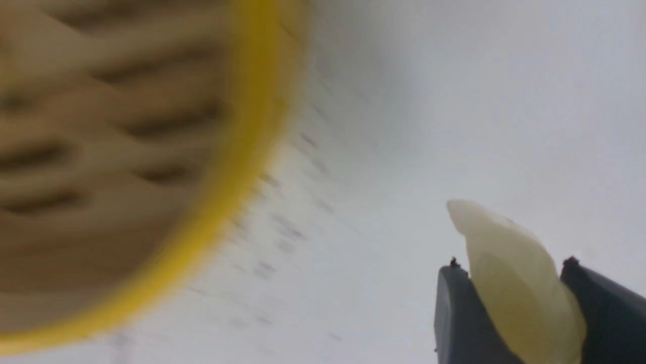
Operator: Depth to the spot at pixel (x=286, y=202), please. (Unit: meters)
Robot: 0.173 meters.
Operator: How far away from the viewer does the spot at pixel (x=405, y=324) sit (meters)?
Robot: 0.184 meters.
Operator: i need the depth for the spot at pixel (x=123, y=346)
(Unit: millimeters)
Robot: 187 millimeters.
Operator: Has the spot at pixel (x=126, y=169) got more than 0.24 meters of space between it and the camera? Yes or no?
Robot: No.
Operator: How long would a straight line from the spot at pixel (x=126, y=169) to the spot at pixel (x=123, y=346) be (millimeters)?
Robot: 87 millimeters.
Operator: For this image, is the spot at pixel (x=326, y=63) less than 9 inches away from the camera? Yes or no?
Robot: Yes.
